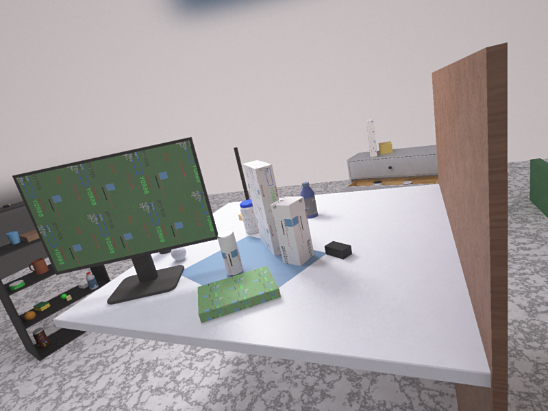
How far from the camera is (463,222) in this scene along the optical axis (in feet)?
2.243

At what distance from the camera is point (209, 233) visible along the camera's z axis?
3.350 ft

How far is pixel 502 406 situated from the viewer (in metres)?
0.499

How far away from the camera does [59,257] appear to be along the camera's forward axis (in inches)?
39.60

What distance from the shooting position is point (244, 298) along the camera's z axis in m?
0.806

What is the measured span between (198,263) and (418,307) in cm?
73.8

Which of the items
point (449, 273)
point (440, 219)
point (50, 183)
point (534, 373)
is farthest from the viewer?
point (534, 373)

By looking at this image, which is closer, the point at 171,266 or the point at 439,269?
the point at 439,269

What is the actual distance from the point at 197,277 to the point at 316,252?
0.392 meters

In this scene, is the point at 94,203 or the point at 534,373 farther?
the point at 534,373

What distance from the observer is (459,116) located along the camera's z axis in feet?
2.021

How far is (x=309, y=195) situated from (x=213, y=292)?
0.614m

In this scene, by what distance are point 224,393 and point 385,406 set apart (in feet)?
2.684

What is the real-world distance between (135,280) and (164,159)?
1.444 ft

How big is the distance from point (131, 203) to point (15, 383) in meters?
2.105

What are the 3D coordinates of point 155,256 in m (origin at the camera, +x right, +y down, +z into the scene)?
(-0.484, 0.208, 1.296)

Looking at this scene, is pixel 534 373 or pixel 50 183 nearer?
pixel 50 183

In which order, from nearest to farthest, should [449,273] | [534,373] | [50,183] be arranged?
1. [449,273]
2. [50,183]
3. [534,373]

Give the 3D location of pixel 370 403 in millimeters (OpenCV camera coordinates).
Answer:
(444, 915, 1470)

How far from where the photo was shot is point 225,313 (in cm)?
79.7

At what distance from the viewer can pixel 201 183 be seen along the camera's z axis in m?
0.977

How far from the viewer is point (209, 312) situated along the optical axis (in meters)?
0.786

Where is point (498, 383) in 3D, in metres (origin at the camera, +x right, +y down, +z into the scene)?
(0.344, 0.274, 0.489)
